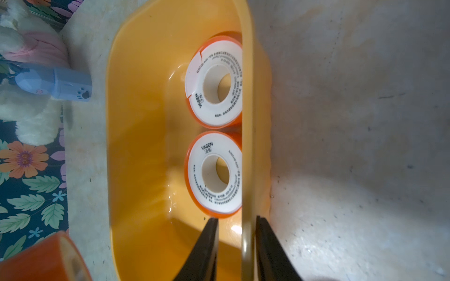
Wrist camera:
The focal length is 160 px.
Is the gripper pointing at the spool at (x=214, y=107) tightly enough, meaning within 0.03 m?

no

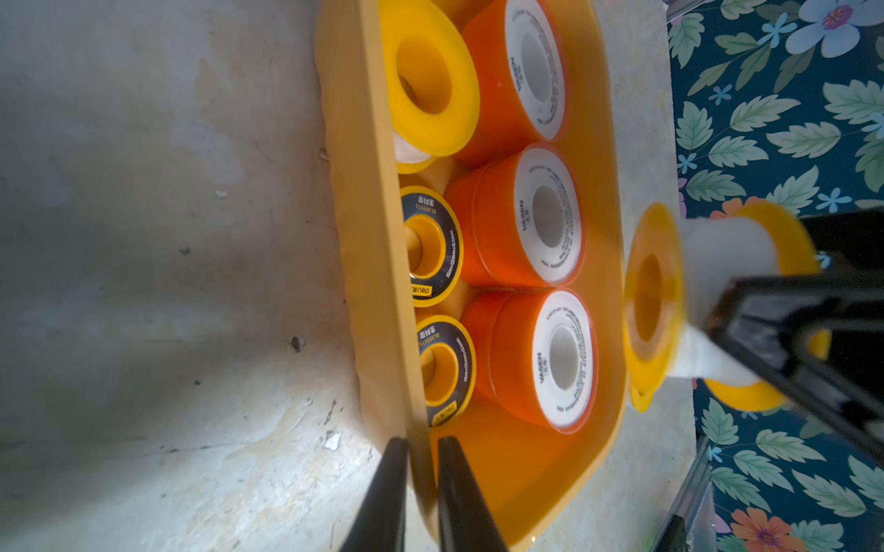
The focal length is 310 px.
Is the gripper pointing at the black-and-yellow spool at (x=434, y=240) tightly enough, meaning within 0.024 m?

no

